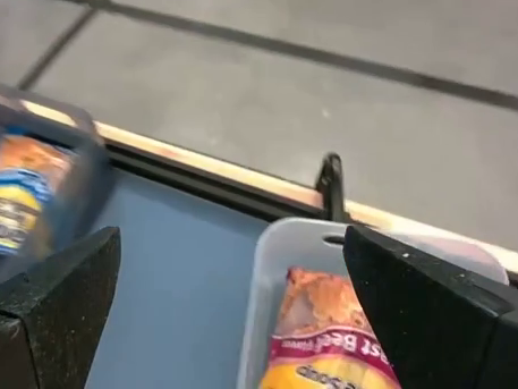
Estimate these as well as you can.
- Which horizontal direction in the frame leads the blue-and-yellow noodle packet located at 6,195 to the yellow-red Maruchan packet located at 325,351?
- right
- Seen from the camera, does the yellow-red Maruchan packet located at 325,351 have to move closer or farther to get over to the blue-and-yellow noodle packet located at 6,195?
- farther
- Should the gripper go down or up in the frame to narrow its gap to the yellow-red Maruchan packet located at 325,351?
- down
